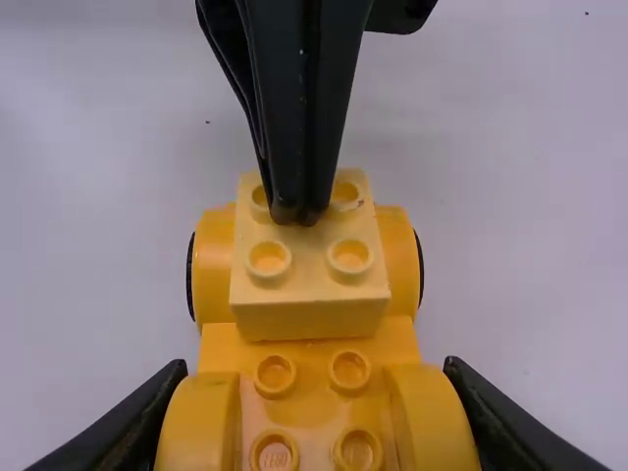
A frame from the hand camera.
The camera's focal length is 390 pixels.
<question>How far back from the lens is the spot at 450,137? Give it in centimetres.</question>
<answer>It's 17.5cm away.</answer>
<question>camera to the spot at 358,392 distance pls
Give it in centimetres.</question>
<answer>Maybe 8.1cm.</answer>
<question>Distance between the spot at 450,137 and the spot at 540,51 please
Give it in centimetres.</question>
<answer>Best guess: 11.8cm.</answer>
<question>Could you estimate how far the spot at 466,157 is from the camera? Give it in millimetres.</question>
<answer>167mm, roughly.</answer>
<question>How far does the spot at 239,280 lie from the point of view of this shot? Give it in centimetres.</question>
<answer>About 7.8cm from the camera.</answer>
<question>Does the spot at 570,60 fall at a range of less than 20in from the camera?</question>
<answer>Yes.</answer>
